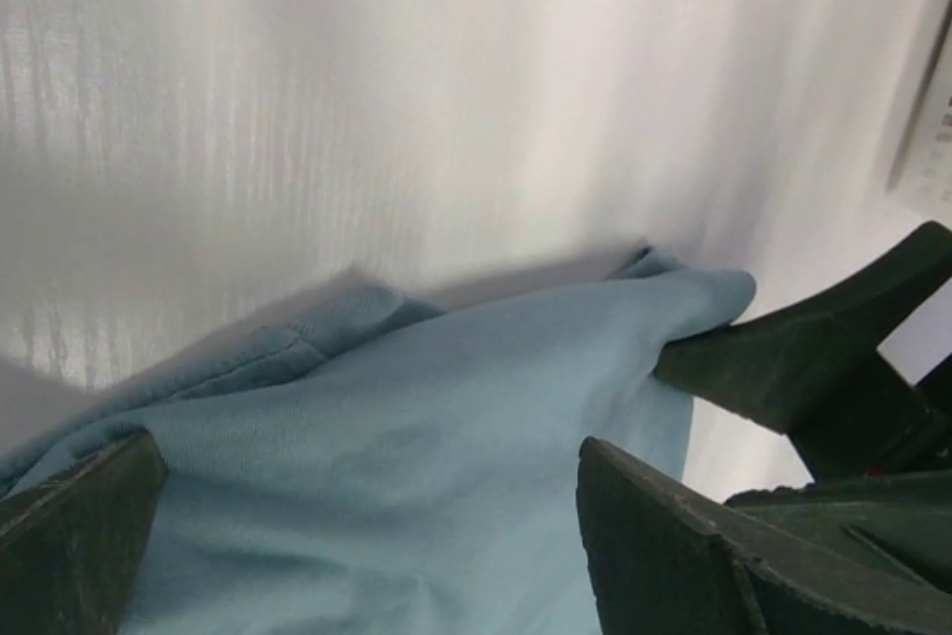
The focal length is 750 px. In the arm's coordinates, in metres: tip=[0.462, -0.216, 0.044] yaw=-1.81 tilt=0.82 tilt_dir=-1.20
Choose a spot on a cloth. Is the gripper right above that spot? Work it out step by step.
Cloth: pixel (382, 512)
Where the gripper would land: (295, 407)
Offset right in the image: about 0.026 m
Offset up in the image: about -0.041 m
Image right, in the arm's axes = (cos(yaw), sin(yaw)) = (cos(-1.81), sin(-1.81)) = (-0.237, -0.972)
Image up, in the arm's axes = (-sin(yaw), cos(yaw)) = (0.972, -0.237)
Move = offset right * image right + offset up * image up = 0.026 * (-0.237, -0.972) + (-0.041) * (0.972, -0.237) = (-0.046, -0.016) m
Goal = tip + move = (0.462, -0.216) + (-0.046, -0.016) = (0.416, -0.232) m
Distance to move = sqrt((-0.046)^2 + (-0.016)^2) = 0.049 m
Lined up (within 0.02 m)? 0.049 >= 0.02, so no
